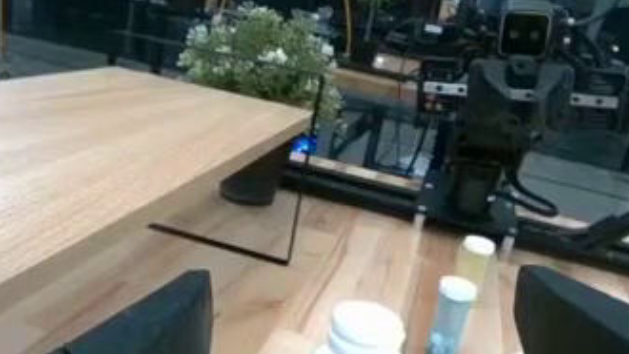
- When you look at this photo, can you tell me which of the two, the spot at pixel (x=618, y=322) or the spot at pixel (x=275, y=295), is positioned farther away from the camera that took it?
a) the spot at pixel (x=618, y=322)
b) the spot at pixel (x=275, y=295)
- b) the spot at pixel (x=275, y=295)
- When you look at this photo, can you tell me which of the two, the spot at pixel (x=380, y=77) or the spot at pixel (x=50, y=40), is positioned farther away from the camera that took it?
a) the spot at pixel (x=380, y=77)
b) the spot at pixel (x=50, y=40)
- b) the spot at pixel (x=50, y=40)
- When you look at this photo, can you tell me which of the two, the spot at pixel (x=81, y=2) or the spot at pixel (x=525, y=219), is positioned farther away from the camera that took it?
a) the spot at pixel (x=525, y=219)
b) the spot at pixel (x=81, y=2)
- b) the spot at pixel (x=81, y=2)
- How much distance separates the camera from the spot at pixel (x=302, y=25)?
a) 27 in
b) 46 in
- a) 27 in
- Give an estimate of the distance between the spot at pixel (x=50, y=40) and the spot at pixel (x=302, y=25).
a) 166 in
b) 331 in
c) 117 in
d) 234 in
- a) 166 in
